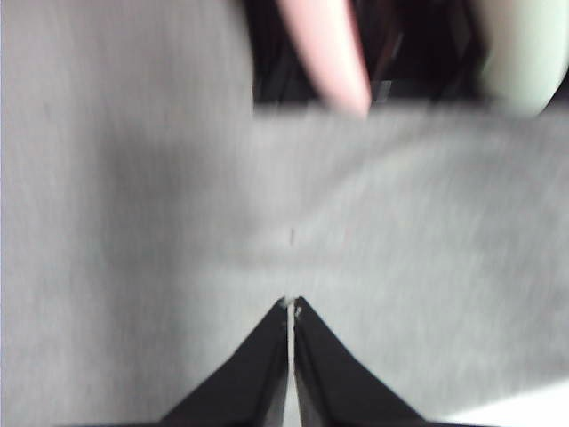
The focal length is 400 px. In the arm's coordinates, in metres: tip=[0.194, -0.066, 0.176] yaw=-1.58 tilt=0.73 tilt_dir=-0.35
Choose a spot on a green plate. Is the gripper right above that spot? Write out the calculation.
Green plate: pixel (524, 53)
Where the gripper would land: (226, 331)
Error right in the image ≈ 0.159 m
Error up in the image ≈ 0.158 m
Image right, in the arm's axes = (cos(yaw), sin(yaw)) = (cos(-1.58), sin(-1.58)) = (-0.009, -1.000)
Image up, in the arm's axes = (-sin(yaw), cos(yaw)) = (1.000, -0.009)
Move = error right * image right + error up * image up = 0.159 * (-0.009, -1.000) + 0.158 * (1.000, -0.009) = (0.157, -0.160) m
Goal = tip + move = (0.194, -0.066) + (0.157, -0.160) = (0.351, -0.226) m
Length of the move = sqrt(0.157^2 + (-0.160)^2) = 0.224 m
Lined up (within 0.02 m)? 0.224 >= 0.02, so no
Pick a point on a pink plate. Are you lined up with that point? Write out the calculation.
Pink plate: pixel (324, 49)
Where the gripper would land: (226, 331)
Error right in the image ≈ 0.030 m
Error up in the image ≈ 0.137 m
Image right, in the arm's axes = (cos(yaw), sin(yaw)) = (cos(-1.58), sin(-1.58)) = (-0.009, -1.000)
Image up, in the arm's axes = (-sin(yaw), cos(yaw)) = (1.000, -0.009)
Move = error right * image right + error up * image up = 0.030 * (-0.009, -1.000) + 0.137 * (1.000, -0.009) = (0.137, -0.031) m
Goal = tip + move = (0.194, -0.066) + (0.137, -0.031) = (0.331, -0.097) m
Length of the move = sqrt(0.137^2 + (-0.031)^2) = 0.140 m
Lined up (within 0.02 m)? 0.140 >= 0.02, so no
